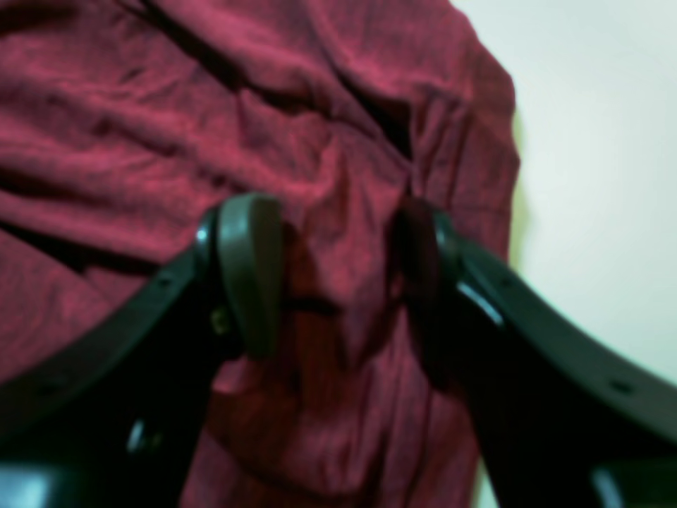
Range to the spot at pixel <482, 132> in cm? Roughly is fine.
12cm
How long would a straight line from the spot at pixel <314, 113> to the spot at pixel <109, 32> be in cm? Roughly is fine.
8cm
Need depth of the spot at pixel <248, 162> from the camera. Report lengths in cm. Roughly is fine.
12cm
distance from camera to the spot at pixel <109, 32> in cm? Roughly is fine.
13cm
Tell me the distance from the viewpoint to the spot at pixel <123, 46>. Report lengths in cm. Roughly is fine.
13cm
What's the camera depth reading for the spot at pixel <314, 113> in cm? Roughly is fine.
13cm
For the spot at pixel <570, 207> and the spot at pixel <182, 227>, how much farther from the camera is the first in cm? Roughly is fine.
2cm
